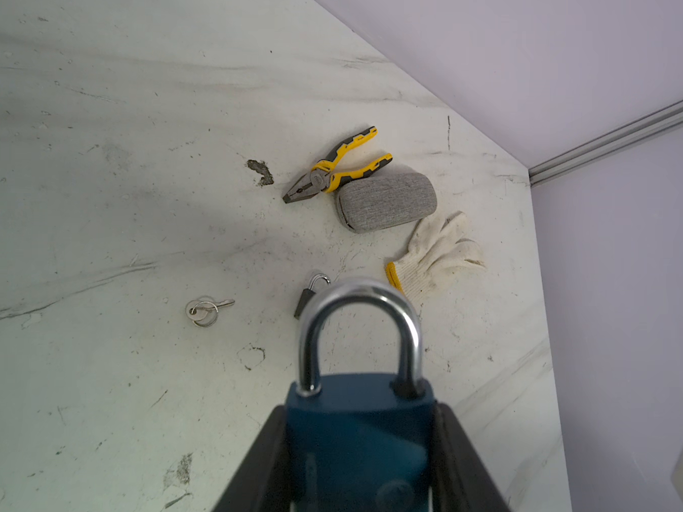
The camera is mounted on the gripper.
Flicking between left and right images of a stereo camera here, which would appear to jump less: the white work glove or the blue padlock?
the white work glove
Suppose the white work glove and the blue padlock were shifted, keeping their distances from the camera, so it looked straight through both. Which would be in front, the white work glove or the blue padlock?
the blue padlock
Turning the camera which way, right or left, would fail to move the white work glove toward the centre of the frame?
left
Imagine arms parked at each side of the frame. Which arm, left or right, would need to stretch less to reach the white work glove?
right
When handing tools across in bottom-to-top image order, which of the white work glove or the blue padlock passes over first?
the blue padlock
